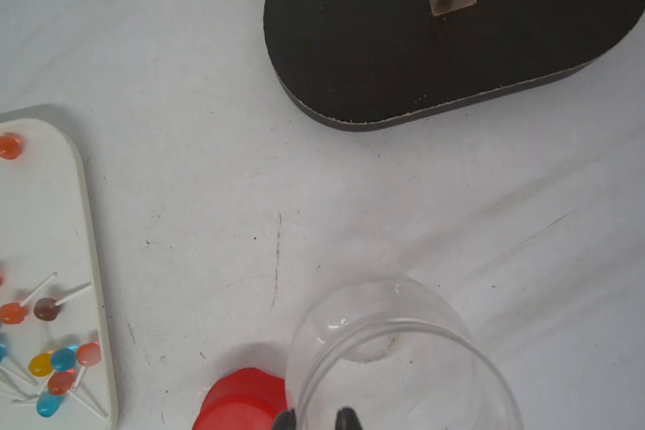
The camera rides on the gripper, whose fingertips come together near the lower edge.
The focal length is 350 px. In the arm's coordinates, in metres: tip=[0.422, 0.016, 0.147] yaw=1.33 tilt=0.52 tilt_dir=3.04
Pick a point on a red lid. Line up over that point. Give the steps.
Red lid: pixel (243, 404)
Spot straight below the gripper: (333, 325)
Offset right in the picture ≈ -0.050 m
Offset up in the picture ≈ -0.038 m
Picture right, in the arm's axes = (cos(yaw), sin(yaw)) = (cos(1.33), sin(1.33)) = (0.238, 0.971)
Picture up, in the arm's axes = (-sin(yaw), cos(yaw)) = (-0.971, 0.238)
Move = offset right × picture right + offset up × picture up = -0.050 × (0.238, 0.971) + (-0.038) × (-0.971, 0.238) = (0.025, -0.058) m
Goal = tip + move = (0.422, 0.016) + (0.025, -0.058) = (0.447, -0.042) m
Length of the move = √(0.025² + (-0.058)²) = 0.063 m
Lined up to begin with (within 0.02 m)? 0.063 ≥ 0.02, so no
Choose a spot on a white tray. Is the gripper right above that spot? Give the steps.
White tray: pixel (29, 192)
Spot straight below the gripper: (333, 325)
Offset right in the picture ≈ -0.213 m
Offset up in the picture ≈ 0.080 m
Picture right, in the arm's axes = (cos(yaw), sin(yaw)) = (cos(1.33), sin(1.33)) = (0.238, 0.971)
Picture up, in the arm's axes = (-sin(yaw), cos(yaw)) = (-0.971, 0.238)
Move = offset right × picture right + offset up × picture up = -0.213 × (0.238, 0.971) + 0.080 × (-0.971, 0.238) = (-0.128, -0.188) m
Goal = tip + move = (0.422, 0.016) + (-0.128, -0.188) = (0.294, -0.172) m
Length of the move = √((-0.128)² + (-0.188)²) = 0.227 m
Lined up (within 0.02 m)? 0.227 ≥ 0.02, so no
